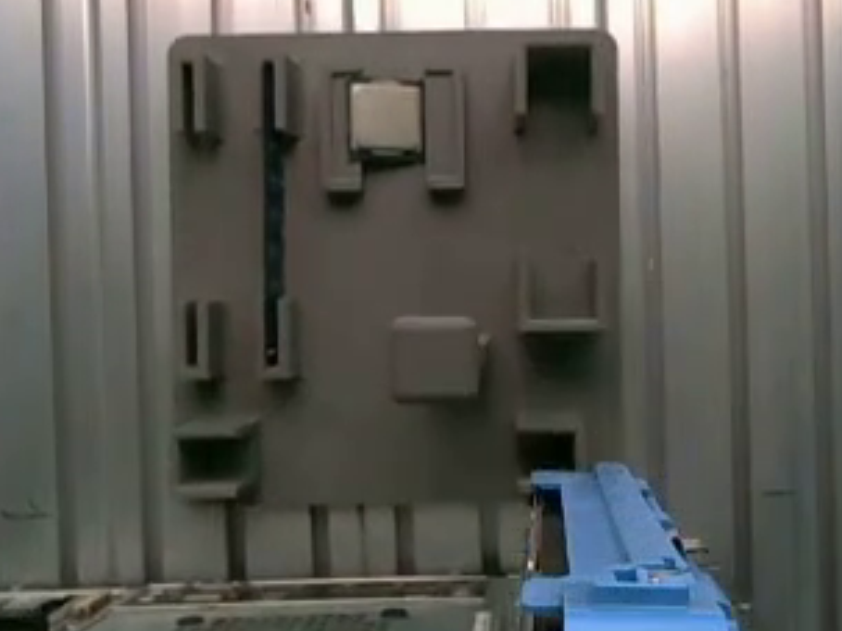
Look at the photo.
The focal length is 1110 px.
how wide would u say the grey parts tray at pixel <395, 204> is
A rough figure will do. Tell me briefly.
0.21 m or so.
